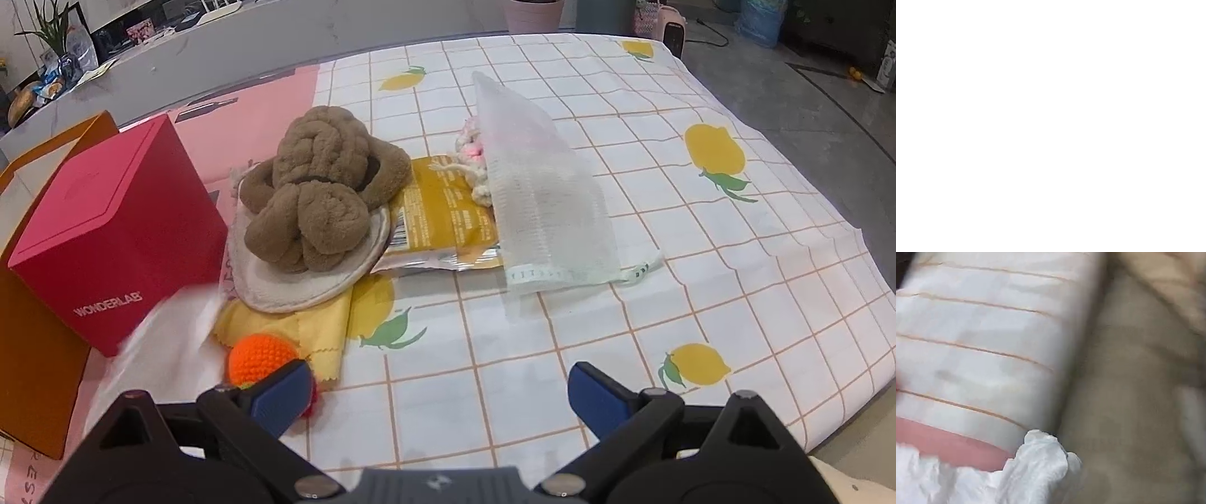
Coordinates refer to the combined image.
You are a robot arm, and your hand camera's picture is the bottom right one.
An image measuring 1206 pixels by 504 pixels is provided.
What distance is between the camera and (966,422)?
21.0 centimetres

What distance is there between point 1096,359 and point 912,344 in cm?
14.0

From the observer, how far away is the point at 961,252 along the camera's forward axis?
32.0 centimetres

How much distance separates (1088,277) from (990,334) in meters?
0.104

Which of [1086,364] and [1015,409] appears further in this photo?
[1086,364]

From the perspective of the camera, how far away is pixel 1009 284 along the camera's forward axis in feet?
0.941

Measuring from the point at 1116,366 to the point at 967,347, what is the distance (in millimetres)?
112

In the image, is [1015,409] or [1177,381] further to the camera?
[1177,381]

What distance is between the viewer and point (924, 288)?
0.288 m

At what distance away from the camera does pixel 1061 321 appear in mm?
264

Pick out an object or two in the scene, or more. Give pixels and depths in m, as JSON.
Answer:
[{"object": "tablecloth", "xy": [987, 326], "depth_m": 0.257}]

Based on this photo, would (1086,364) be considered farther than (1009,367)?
Yes

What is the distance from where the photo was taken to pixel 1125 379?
0.257 meters

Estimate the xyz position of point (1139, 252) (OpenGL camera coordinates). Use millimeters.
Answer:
(82, 119, -306)

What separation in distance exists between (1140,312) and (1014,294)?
105 mm

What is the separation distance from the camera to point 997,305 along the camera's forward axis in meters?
0.271

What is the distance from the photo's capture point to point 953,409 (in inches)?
8.51

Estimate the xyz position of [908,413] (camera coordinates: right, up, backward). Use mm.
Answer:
(-92, -21, -215)
